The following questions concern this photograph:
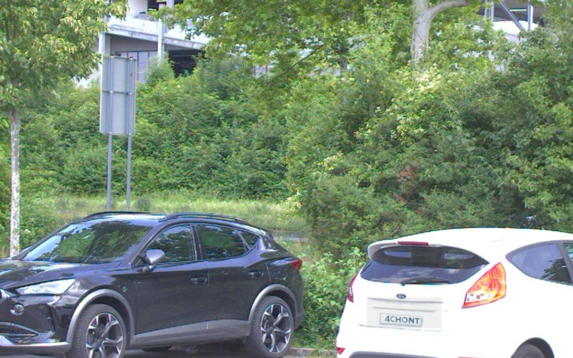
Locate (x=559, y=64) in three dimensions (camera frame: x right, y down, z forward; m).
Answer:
(3.52, -1.46, 24.54)

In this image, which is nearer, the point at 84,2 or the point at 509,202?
the point at 84,2

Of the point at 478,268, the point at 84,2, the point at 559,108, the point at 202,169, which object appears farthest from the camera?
the point at 202,169

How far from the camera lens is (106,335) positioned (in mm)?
17708

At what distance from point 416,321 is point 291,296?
5642 mm

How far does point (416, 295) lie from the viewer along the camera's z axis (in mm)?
14684

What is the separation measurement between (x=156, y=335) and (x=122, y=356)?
0.52 metres

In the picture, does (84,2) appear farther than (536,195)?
No

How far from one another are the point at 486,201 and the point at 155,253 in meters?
7.72

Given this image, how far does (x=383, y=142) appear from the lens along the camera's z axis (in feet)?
87.3

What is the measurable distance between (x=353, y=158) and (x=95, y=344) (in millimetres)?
9409

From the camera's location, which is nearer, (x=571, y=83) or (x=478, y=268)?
(x=478, y=268)

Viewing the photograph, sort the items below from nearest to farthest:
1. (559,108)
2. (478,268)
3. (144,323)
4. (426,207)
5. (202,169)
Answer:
(478,268), (144,323), (559,108), (426,207), (202,169)

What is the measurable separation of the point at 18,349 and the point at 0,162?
48.3 ft

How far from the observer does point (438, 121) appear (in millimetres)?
25977

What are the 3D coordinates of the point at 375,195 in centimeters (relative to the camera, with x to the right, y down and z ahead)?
(120, 21, 2568)

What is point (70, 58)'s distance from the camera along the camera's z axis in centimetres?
2046

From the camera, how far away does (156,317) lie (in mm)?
18259

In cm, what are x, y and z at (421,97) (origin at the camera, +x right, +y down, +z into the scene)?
(184, -109, 2592)

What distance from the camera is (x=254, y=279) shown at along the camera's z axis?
64.0ft

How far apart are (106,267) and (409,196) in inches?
344

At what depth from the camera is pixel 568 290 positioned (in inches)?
587

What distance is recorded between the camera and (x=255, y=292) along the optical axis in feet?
63.0
